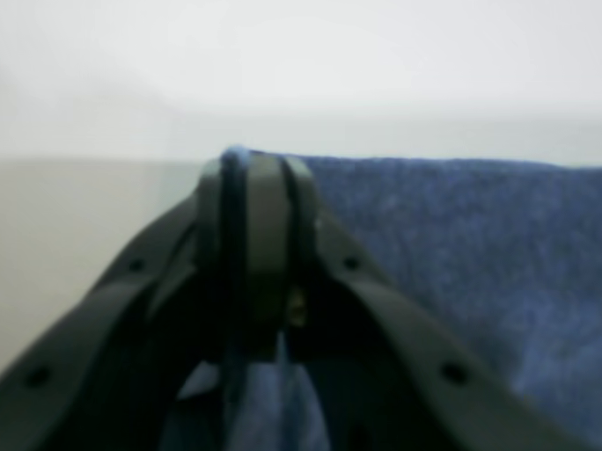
Operator: Distance, the surface at (x=83, y=18) to the surface at (x=520, y=150) in cm?
Robot: 16 centimetres
Operator: Distance, the surface at (x=530, y=116) to the surface at (x=18, y=156) in cm?
Robot: 18 centimetres
Operator: Distance, the surface at (x=352, y=281) to the surface at (x=424, y=33) in cm?
Robot: 11 centimetres
Operator: Which is closer: the surface at (x=530, y=116), the surface at (x=341, y=248)?
Robot: the surface at (x=341, y=248)
Operator: What distance separates the surface at (x=424, y=33) from the camera in cm?
Robot: 16 centimetres
Operator: Which object, the surface at (x=83, y=18) or the surface at (x=352, y=281), has more distance to the camera?
Robot: the surface at (x=83, y=18)
Operator: Looking at this photo, what's the depth of the surface at (x=18, y=156) in cm?
Robot: 17 centimetres
